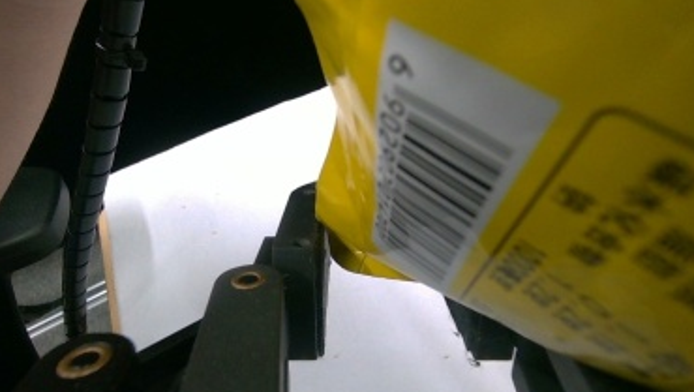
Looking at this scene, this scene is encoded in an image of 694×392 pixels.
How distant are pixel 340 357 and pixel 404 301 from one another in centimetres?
4.5

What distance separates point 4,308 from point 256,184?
19.9cm

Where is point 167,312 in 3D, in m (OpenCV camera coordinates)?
(-0.107, 0.069, 0.244)

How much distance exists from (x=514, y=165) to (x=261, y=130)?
0.340 meters

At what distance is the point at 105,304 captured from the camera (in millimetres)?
262

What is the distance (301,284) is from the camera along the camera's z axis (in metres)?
0.083

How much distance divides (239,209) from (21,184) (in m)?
0.130

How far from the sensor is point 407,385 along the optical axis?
0.626 feet

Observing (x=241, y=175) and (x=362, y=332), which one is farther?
(x=241, y=175)

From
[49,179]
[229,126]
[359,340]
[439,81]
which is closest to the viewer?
[439,81]

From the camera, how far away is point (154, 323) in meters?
0.240

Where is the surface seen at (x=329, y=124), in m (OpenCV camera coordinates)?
(-0.015, -0.062, 0.353)

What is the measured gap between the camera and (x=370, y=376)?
0.197 m

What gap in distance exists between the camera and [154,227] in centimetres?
29.9

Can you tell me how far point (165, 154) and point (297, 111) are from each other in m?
0.124

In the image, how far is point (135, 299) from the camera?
25.5 cm

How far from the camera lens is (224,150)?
35.3cm

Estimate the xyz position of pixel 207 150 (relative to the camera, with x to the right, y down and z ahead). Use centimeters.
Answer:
(-12.2, -4.0, 35.8)

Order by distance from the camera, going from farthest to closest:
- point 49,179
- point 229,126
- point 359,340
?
point 229,126
point 49,179
point 359,340

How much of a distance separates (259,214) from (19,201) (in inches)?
5.48

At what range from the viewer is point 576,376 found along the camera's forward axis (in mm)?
60

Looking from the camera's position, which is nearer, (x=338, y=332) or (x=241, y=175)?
(x=338, y=332)

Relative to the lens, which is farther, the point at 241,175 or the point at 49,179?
the point at 241,175
